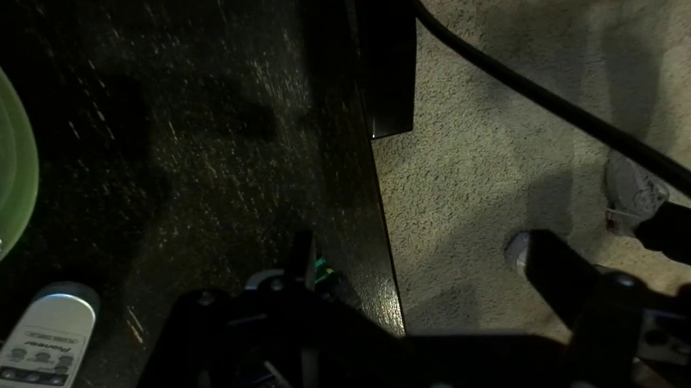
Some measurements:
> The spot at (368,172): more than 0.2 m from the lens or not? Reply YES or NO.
YES
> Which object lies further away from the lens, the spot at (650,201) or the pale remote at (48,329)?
The spot at (650,201), I'd say.
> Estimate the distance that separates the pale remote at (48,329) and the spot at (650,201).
My estimate is 1.133 m.
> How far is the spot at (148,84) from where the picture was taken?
Its depth is about 0.221 m.
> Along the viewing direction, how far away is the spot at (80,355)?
Estimated at 0.245 m.
